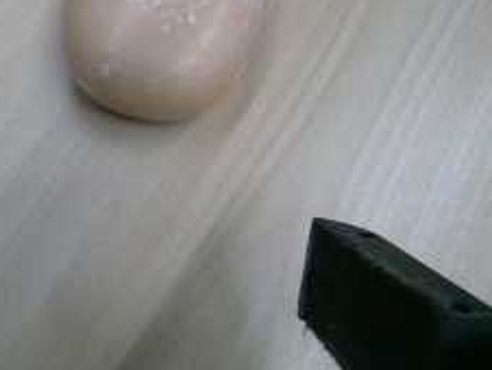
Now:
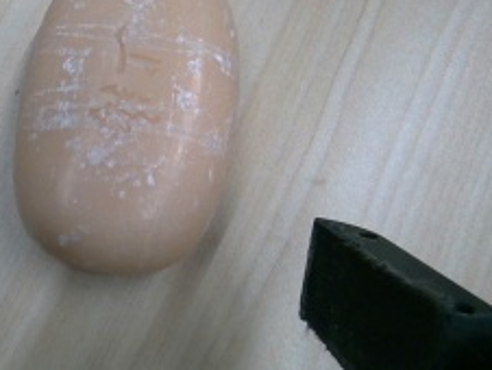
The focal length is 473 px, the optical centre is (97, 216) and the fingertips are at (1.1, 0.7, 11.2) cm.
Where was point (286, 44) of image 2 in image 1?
out of view
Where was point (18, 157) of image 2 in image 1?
[70, 2]
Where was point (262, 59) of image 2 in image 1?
out of view
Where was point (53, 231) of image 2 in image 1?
[98, 60]
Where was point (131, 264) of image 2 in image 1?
[166, 98]
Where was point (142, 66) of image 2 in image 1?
out of view
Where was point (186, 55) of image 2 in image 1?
out of view
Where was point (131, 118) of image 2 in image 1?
out of view
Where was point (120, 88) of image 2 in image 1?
out of view
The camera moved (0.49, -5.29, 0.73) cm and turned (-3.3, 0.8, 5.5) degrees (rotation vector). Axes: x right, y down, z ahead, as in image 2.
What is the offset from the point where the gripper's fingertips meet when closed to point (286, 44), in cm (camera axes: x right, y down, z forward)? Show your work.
In image 1: out of view, so can't triangulate
Depth ≈ 14.7 cm
Right of the camera = (x - centre x) * depth / focal length = (286 - 97) * 14.7 / 473 = 5.9 cm
Down from the camera = (y - centre y) * depth / focal length = (44 - 216) * 14.7 / 473 = -5.3 cm
From the fingertips = (right, down, depth) - fingertips = (5.9, -5.3, 14.7) - (1.1, 0.7, 11.2) = (4.8, -6.0, 3.5) cm
Is that point where the fingertips would close? no
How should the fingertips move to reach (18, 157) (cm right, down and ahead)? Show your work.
In image 1: (70, 2)
Lens distortion: small
With the camera's turn undone = (70, 2) rotated by (3.3, -0.8, -5.5) degrees = (40, -28)
Parallax in y = -28 - 157 = -185 px
Pixels from centre = -28 - 216 = -244 px
Depth = (focal length * move down - pixels from centre * move ahead) / parallax = (473 * (-5.29) - (-244) * 0.73) / (-185) = (-2502.17 - (-178.12)) / (-185) = -2324.05 / (-185) = 12.6 cm
Right of the camera = (x - centre x) * depth / focal length = (18 - 97) * 12.6 / 473 = -2.1 cm
Down from the camera = (y - centre y) * depth / focal length = (157 - 216) * 12.6 / 473 = -1.6 cm
From the fingertips = (right, down, depth) - fingertips = (-2.1, -1.6, 12.6) - (1.1, 0.7, 11.2) = (-3.2, -2.3, 1.4) cm
Is that point where the fingertips would close? no
